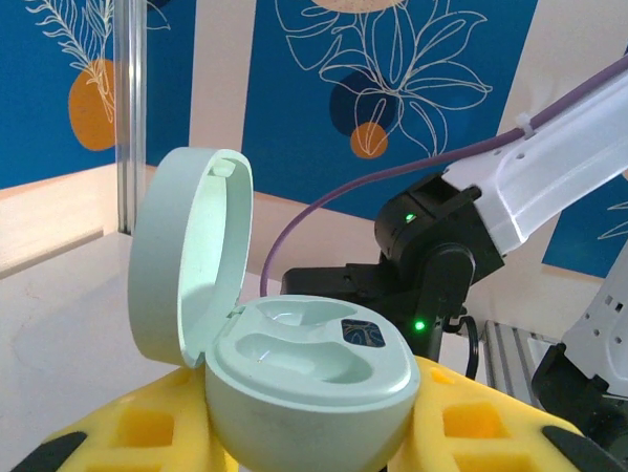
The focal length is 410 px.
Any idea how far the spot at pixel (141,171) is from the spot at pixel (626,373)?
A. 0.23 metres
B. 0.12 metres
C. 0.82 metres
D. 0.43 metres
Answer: C
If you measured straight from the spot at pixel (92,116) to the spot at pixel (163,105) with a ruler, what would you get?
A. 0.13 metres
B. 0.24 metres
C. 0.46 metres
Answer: A
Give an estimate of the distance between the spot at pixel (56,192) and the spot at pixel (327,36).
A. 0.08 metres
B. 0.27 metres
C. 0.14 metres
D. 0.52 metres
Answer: D
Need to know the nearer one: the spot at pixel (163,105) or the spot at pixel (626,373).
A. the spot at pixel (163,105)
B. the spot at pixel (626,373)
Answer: B
